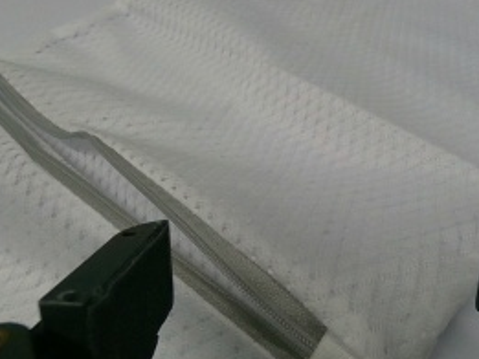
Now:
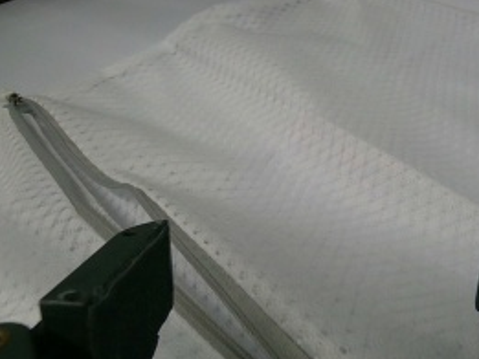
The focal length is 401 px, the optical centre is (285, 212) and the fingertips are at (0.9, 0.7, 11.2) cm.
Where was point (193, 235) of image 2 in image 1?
[161, 182]
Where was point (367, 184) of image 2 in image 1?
[322, 127]
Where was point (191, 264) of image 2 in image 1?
[165, 215]
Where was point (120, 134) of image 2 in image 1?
[73, 90]
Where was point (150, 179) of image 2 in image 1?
[107, 131]
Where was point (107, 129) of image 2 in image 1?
[60, 86]
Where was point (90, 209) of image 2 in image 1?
[45, 154]
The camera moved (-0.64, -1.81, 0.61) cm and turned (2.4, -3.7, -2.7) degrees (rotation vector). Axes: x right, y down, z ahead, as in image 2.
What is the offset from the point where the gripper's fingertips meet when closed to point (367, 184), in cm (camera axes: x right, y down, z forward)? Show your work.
In image 1: (322, 127)
Lens distortion: small
Without the rotation = (322, 127) rotated by (-2.4, 3.7, 2.7) degrees = (351, 146)
Parallax in y = 146 − 184 = -38 px
Pixels from centre = 146 − 212 = -66 px
Depth = (focal length × move down − pixels from centre × move ahead) / parallax = (401 × (-1.81) − (-66) × 0.61) / (-38) = (-725.81 − (-40.26)) / (-38) = -685.55 / (-38) = 18.0 cm
Right of the camera = (x − centre x) × depth / focal length = (367 − 285) × 18.0 / 401 = 3.7 cm
Down from the camera = (y − centre y) × depth / focal length = (184 − 212) × 18.0 / 401 = -1.3 cm
Offset = (right, down, depth) − fingertips = (3.7, -1.3, 18.0) − (0.9, 0.7, 11.2) = (2.8, -2.0, 6.8) cm
Would the fingertips close on that exact spot? no
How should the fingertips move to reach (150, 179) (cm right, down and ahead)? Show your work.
In image 1: (107, 131)
Lens distortion: small
Without the rotation = (107, 131) rotated by (-2.4, 3.7, 2.7) degrees = (142, 143)
Parallax in y = 143 − 179 = -36 px
Pixels from centre = 143 − 212 = -69 px
Depth = (focal length × move down − pixels from centre × move ahead) / parallax = (401 × (-1.81) − (-69) × 0.61) / (-36) = (-725.81 − (-42.09)) / (-36) = -683.72 / (-36) = 19.0 cm
Right of the camera = (x − centre x) × depth / focal length = (150 − 285) × 19.0 / 401 = -6.4 cm
Down from the camera = (y − centre y) × depth / focal length = (179 − 212) × 19.0 / 401 = -1.6 cm
Offset = (right, down, depth) − fingertips = (-6.4, -1.6, 19.0) − (0.9, 0.7, 11.2) = (-7.3, -2.3, 7.8) cm
Would the fingertips close on that exact spot? no
